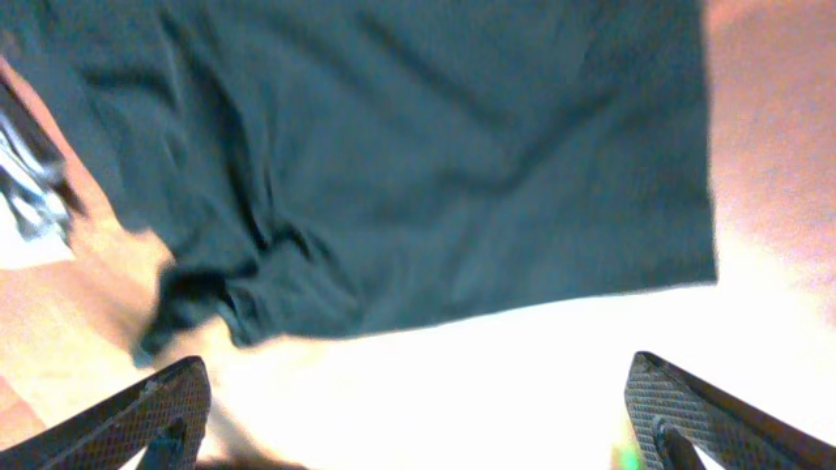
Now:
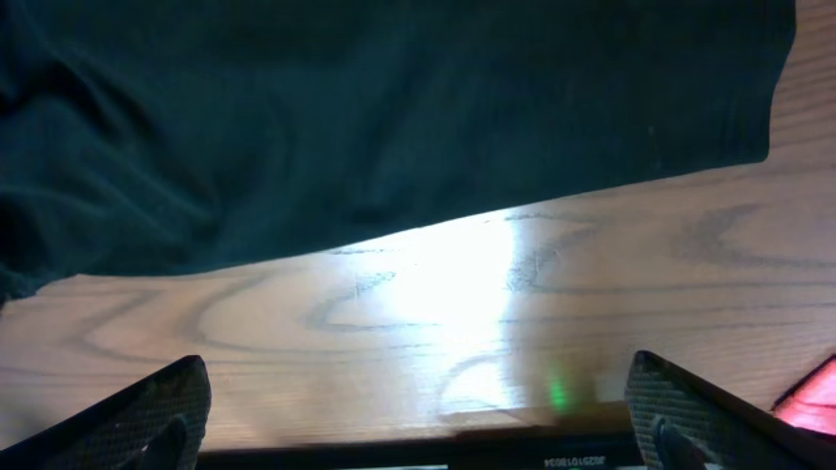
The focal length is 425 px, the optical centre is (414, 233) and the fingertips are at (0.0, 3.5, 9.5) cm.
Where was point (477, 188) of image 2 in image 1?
[520, 292]
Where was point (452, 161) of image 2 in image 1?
[501, 276]
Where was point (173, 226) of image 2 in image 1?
[337, 309]
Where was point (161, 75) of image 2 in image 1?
[339, 232]
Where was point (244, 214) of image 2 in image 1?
[378, 304]
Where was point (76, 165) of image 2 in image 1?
[293, 275]
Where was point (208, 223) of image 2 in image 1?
[357, 309]
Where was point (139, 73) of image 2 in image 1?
[328, 231]
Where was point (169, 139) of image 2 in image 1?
[341, 263]
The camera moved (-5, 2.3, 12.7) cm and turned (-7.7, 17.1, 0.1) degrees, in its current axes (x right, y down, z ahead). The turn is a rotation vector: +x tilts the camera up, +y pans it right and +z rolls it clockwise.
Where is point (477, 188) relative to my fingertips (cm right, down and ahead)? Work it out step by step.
Match in image 1: (520, 292)
Lens distortion: small
With the camera's turn undone = (520, 292) rotated by (7.7, -17.1, -0.1) degrees = (391, 233)
Parallax in x = 391 − 477 = -86 px
Pixels from centre = 391 − 414 = -23 px
Depth = (focal length × move right − pixels from centre × move ahead) / parallax = (425 × (-5) − (-23) × 12.7) / (-86) = (-2125 − (-292.1)) / (-86) = -1832.9 / (-86) = 21.3 cm
Right of the camera = (x − centre x) × depth / focal length = (477 − 414) × 21.3 / 425 = 3.2 cm
Down from the camera = (y − centre y) × depth / focal length = (188 − 233) × 21.3 / 425 = -2.3 cm
Offset = (right, down, depth) − fingertips = (3.2, -2.3, 21.3) − (0.0, 3.5, 9.5) = (3.2, -5.8, 11.8) cm
Between the fingers? no
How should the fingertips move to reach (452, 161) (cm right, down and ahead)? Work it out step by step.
Match in image 1: (501, 276)
Lens distortion: small
With the camera's turn undone = (501, 276) rotated by (7.7, -17.1, -0.1) degrees = (373, 218)
Parallax in x = 373 − 452 = -79 px
Pixels from centre = 373 − 414 = -41 px
Depth = (focal length × move right − pixels from centre × move ahead) / parallax = (425 × (-5) − (-41) × 12.7) / (-79) = (-2125 − (-520.7)) / (-79) = -1604.3 / (-79) = 20.3 cm
Right of the camera = (x − centre x) × depth / focal length = (452 − 414) × 20.3 / 425 = 1.8 cm
Down from the camera = (y − centre y) × depth / focal length = (161 − 233) × 20.3 / 425 = -3.4 cm
Offset = (right, down, depth) − fingertips = (1.8, -3.4, 20.3) − (0.0, 3.5, 9.5) = (1.8, -6.9, 10.8) cm
Between the fingers? no
